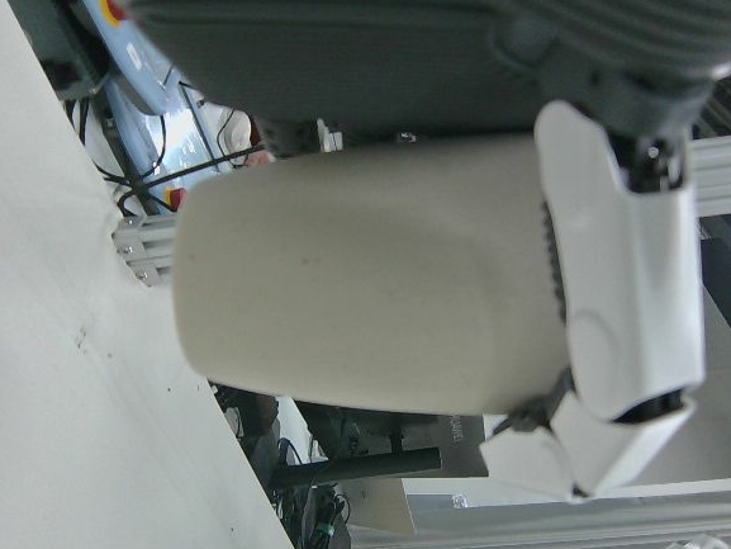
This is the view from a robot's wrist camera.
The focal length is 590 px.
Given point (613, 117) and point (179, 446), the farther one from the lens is point (179, 446).
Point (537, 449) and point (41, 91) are 0.502m apart.
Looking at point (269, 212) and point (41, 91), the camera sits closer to point (269, 212).
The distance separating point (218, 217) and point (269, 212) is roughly 0.012m.
